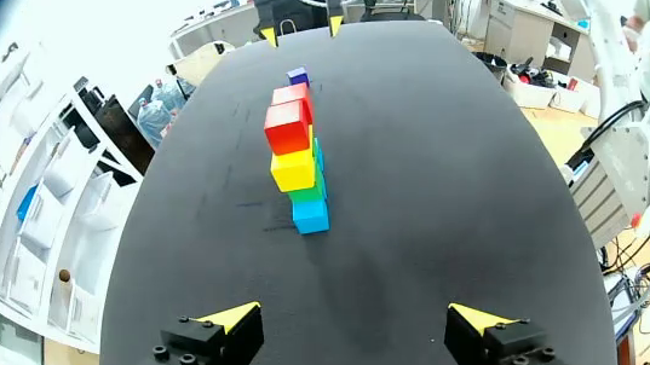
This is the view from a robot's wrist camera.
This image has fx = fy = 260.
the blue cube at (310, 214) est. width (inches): 1.3
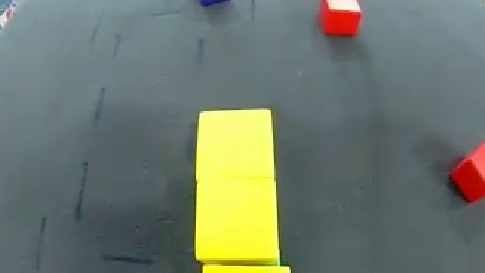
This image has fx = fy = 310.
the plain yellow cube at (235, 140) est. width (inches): 1.2
